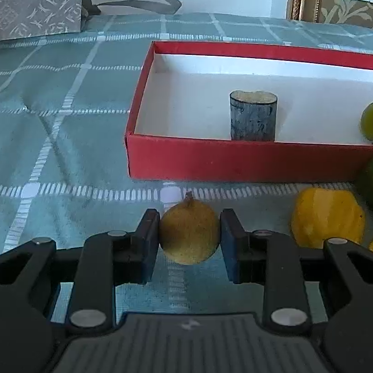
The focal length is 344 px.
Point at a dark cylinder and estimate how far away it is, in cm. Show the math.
Position in the image: (253, 116)
Endpoints: (230, 115), (276, 116)
Apparent span = sqrt((276 - 230)^2 + (116 - 115)^2) = 46 px
True span ≈ 3.3 cm
Depth = focal length * true span / apparent span = 344 * 3.3 / 46 = 24.7 cm
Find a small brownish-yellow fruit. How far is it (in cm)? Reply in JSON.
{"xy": [189, 234], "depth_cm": 13.3}
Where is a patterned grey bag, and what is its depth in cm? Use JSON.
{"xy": [10, 0], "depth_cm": 42.9}
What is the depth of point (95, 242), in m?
0.09
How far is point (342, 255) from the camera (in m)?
0.09
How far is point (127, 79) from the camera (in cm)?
35.2
